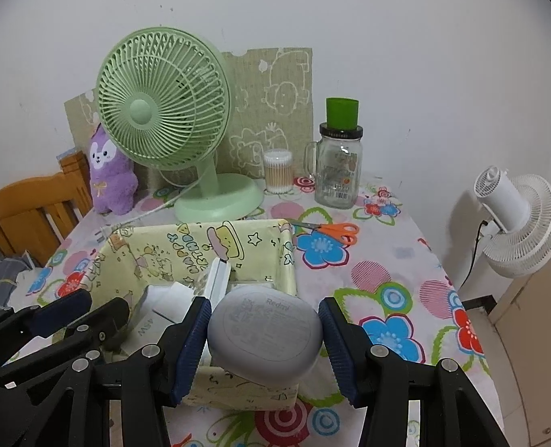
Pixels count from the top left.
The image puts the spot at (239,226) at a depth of 0.24 m.
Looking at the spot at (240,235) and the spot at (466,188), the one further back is the spot at (466,188).
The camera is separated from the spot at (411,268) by 0.30 m.
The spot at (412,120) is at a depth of 0.47 m.
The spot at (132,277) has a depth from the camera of 0.25 m.
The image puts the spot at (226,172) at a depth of 0.55 m.
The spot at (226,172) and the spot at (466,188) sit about 0.66 m from each other.
